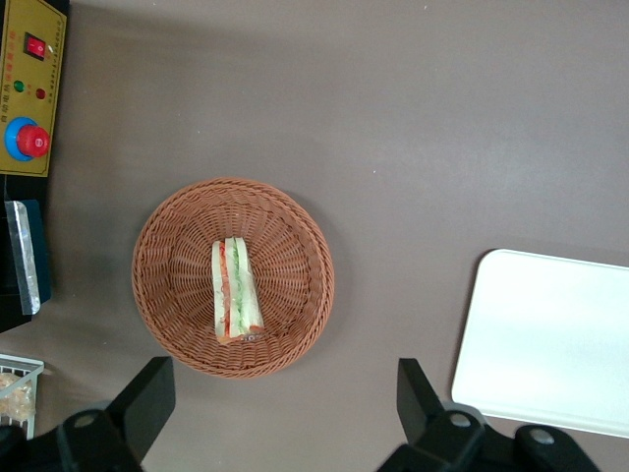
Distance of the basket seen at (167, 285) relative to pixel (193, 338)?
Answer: 9.1 cm
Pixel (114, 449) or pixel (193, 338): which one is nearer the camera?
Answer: Pixel (114, 449)
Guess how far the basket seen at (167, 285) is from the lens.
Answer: 58.9 cm
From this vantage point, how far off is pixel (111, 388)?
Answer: 63.7 cm
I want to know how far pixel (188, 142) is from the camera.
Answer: 56.8 cm
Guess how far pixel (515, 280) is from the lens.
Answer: 56.7 cm
